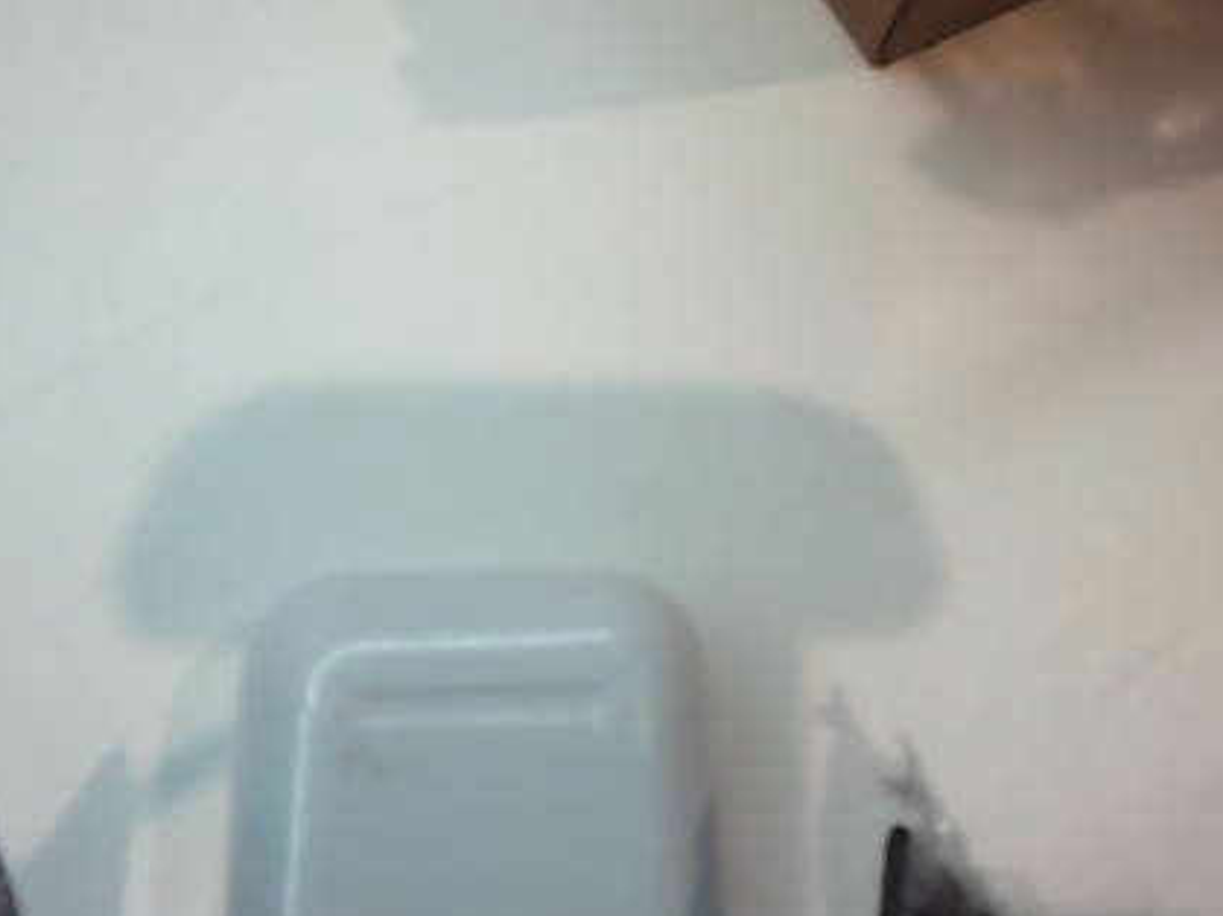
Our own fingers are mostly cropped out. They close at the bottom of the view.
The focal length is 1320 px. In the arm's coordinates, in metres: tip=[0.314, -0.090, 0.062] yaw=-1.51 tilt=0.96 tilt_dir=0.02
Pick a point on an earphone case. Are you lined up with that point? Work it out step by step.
Earphone case: at (462, 818)
Where the gripper would land if lowered straight down: (446, 897)
Error right in the image ~ 0.001 m
Error up in the image ~ 0.006 m
Image right, in the arm's axes = (cos(yaw), sin(yaw)) = (cos(-1.51), sin(-1.51)) = (0.061, -0.998)
Image up, in the arm's axes = (-sin(yaw), cos(yaw)) = (0.998, 0.061)
Move = error right * image right + error up * image up = 0.001 * (0.061, -0.998) + 0.006 * (0.998, 0.061) = (0.006, -0.001) m
Goal = tip + move = (0.314, -0.090) + (0.006, -0.001) = (0.320, -0.091) m
Length of the move = sqrt(0.006**2 + (-0.001)**2) = 0.006 m
Lined up (within 0.02 m)? 0.006 < 0.02, so yes
